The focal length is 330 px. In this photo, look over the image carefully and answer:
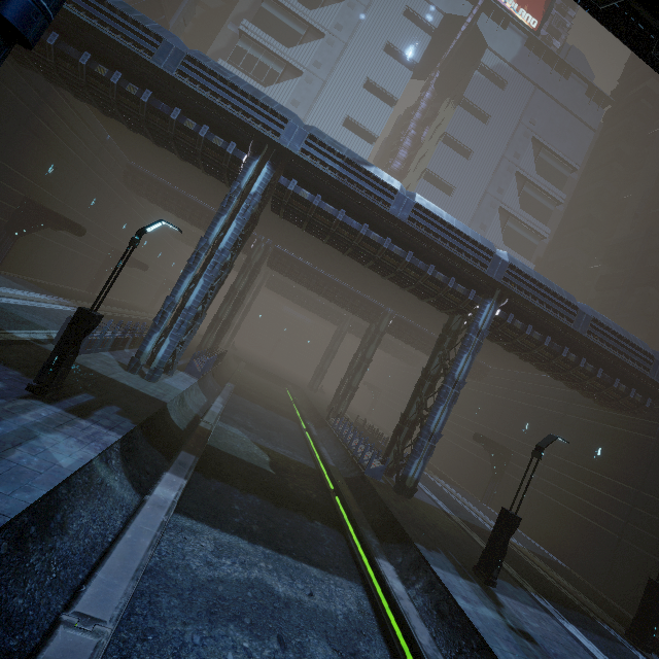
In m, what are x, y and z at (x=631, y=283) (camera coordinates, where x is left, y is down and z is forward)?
(-34.94, -5.30, 38.09)

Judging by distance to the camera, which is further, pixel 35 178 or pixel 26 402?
pixel 35 178

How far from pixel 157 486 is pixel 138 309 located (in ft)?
119

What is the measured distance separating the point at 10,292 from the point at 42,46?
37.8 ft

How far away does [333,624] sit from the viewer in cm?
757

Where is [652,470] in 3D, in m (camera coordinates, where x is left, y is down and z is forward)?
(-18.35, 7.99, 18.73)

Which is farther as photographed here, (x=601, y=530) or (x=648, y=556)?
(x=601, y=530)

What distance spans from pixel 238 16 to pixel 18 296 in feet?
153

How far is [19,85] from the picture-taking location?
1672 cm

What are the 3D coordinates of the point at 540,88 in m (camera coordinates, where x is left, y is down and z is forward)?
(-30.87, -35.40, 48.31)

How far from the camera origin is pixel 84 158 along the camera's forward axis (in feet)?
76.1

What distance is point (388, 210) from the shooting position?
15.9 metres

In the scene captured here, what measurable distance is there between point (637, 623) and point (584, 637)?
13.5ft

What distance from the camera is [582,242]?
4881cm

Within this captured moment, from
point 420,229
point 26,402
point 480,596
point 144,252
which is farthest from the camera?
point 144,252

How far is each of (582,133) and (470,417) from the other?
157ft

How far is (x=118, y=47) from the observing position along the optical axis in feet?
45.7

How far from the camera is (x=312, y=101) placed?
1635 inches

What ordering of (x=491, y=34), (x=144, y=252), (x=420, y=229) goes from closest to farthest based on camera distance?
(x=420, y=229)
(x=144, y=252)
(x=491, y=34)

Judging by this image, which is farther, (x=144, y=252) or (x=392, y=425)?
(x=392, y=425)

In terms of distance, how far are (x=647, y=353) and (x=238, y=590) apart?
24129mm

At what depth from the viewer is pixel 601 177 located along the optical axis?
5066 centimetres

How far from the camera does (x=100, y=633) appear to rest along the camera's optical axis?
4316mm
